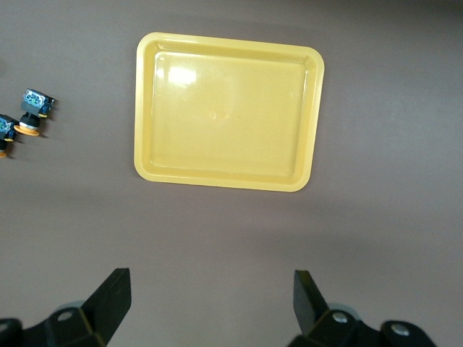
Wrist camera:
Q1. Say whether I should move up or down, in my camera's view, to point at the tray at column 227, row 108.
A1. Up

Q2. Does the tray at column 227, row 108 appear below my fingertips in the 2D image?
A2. No

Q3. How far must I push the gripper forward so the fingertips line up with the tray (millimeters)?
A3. About 390 millimeters

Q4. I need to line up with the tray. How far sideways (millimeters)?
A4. Right by 3 millimeters

